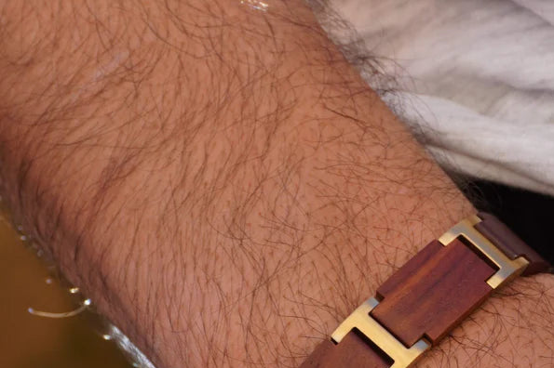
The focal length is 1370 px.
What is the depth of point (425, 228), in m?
0.234
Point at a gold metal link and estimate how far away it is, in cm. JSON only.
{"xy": [381, 340], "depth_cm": 22.2}
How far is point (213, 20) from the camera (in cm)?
24.7
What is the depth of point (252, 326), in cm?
22.9
